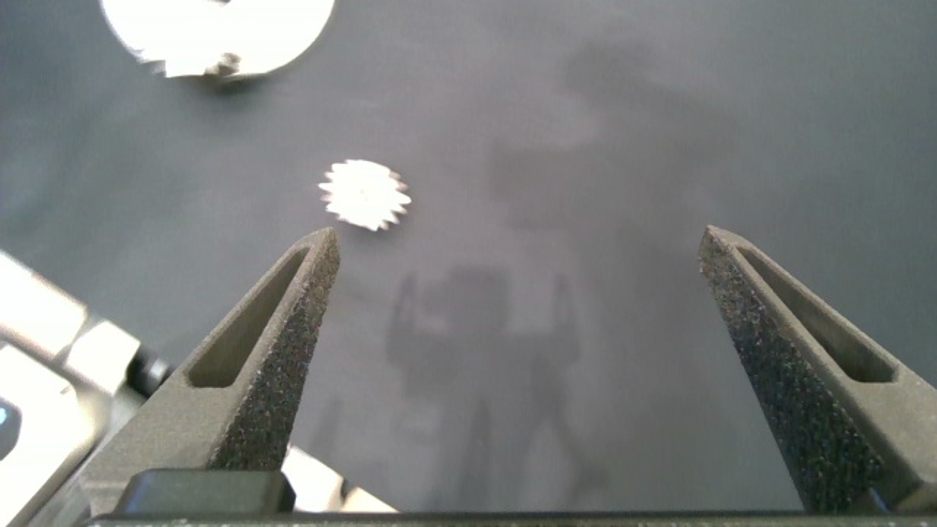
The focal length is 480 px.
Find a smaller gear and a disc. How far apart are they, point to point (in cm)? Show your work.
Smaller gear: at (366, 193), depth ≈ 30.1 cm
Disc: at (220, 30), depth ≈ 32.2 cm
Difference in the image plane ≈ 15.6 cm
Depth difference = 32.2 - 30.1 = 2.1 cm
Straight-line distance = √(difference in the image plane² + depth difference²) = √(15.6² + 2.1²) = 15.7 cm
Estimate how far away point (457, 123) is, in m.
0.326
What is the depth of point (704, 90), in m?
0.328
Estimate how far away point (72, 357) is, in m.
0.353
